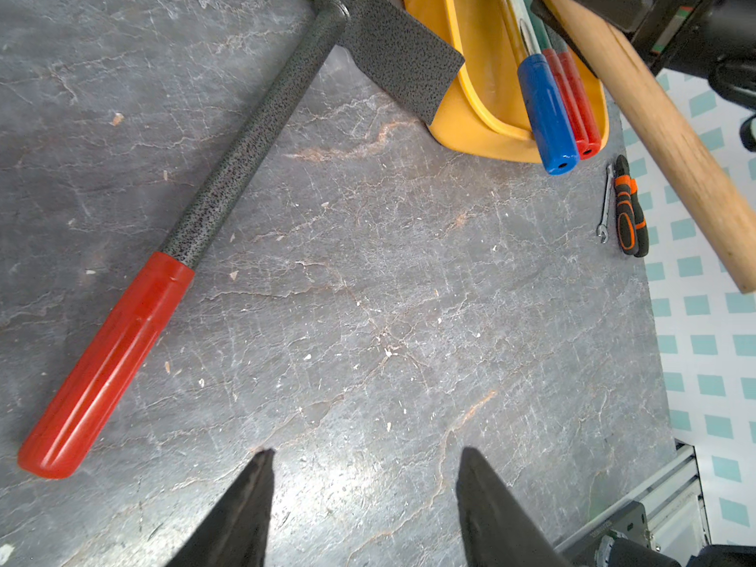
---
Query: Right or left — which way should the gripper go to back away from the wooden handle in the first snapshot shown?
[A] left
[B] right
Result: A
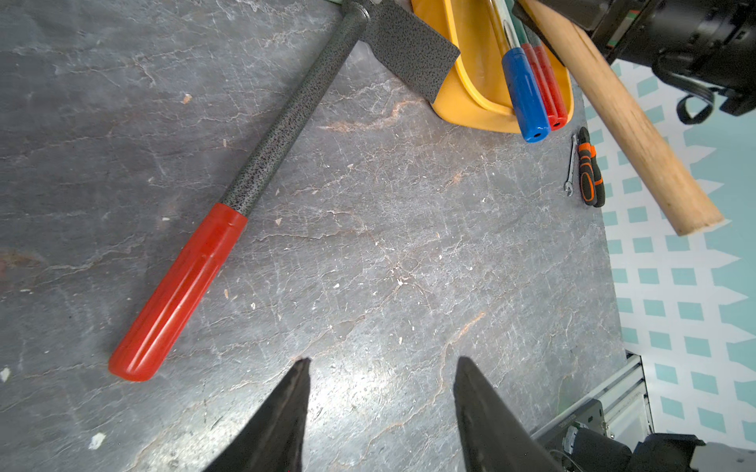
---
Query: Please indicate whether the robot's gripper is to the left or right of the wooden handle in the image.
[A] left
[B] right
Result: A
